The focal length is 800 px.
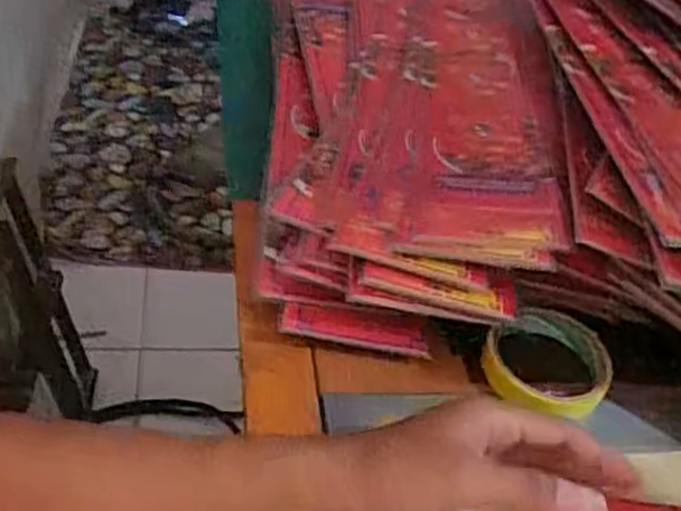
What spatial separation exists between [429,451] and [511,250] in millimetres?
189

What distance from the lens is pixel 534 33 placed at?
0.80m

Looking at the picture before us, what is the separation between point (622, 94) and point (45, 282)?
1026mm

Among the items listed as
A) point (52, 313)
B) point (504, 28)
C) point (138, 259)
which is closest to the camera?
point (504, 28)

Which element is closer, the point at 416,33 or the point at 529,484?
the point at 529,484

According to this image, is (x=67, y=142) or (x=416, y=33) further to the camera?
(x=67, y=142)

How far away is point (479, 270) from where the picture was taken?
561 millimetres

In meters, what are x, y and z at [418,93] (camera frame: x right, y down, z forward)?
(0.079, -0.164, 0.813)

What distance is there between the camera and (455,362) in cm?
57.7

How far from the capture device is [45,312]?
135.2 cm

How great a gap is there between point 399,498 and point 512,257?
202mm

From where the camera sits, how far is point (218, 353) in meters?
1.74

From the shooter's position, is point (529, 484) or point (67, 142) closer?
point (529, 484)

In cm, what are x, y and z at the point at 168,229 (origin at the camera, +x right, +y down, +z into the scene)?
(-43.0, -6.6, 198.8)

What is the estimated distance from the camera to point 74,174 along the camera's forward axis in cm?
210.2

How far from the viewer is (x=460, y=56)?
33.44 inches

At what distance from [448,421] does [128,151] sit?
1849 millimetres

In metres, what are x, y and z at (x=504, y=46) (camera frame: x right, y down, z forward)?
(0.168, -0.214, 0.828)

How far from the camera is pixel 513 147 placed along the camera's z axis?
0.71 metres

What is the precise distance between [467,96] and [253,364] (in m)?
0.40

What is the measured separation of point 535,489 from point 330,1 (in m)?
0.67

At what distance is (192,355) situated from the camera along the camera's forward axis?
1.73m

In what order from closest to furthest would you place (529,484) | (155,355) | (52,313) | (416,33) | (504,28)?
(529,484), (504,28), (416,33), (52,313), (155,355)
